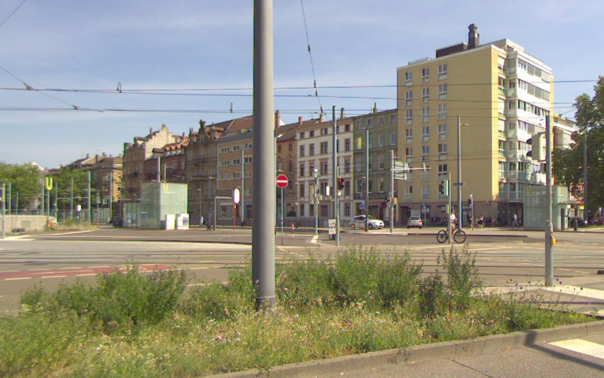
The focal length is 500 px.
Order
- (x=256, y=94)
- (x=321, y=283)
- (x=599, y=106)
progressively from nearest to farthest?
1. (x=256, y=94)
2. (x=321, y=283)
3. (x=599, y=106)

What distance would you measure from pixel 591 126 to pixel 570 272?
5804 cm

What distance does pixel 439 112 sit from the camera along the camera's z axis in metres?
69.5

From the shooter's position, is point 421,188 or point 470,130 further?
point 421,188

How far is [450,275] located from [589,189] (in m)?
61.5

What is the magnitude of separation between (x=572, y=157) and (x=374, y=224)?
1177 inches

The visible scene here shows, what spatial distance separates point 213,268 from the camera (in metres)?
13.2

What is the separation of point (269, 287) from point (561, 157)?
206ft

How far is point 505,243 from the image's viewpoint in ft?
73.2

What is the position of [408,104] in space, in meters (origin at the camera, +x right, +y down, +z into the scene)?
(15.76, -11.94, 73.28)

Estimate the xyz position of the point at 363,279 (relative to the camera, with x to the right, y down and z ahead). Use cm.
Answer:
(94, 131, 754)

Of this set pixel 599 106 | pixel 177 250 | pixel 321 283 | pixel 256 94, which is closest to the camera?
pixel 256 94

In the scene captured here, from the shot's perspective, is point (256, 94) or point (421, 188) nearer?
point (256, 94)

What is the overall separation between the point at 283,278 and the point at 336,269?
0.77 meters

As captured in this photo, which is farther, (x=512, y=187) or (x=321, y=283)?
(x=512, y=187)

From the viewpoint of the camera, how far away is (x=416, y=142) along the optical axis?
71923 mm

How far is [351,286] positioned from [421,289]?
1088mm

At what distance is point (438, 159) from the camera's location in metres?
69.0

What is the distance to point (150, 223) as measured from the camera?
159 ft

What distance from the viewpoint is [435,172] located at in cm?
6942

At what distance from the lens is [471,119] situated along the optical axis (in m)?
65.2

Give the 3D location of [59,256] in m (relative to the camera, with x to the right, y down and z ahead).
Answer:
(-7.75, 2.11, 17.20)

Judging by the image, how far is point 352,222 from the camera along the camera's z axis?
53.4 m
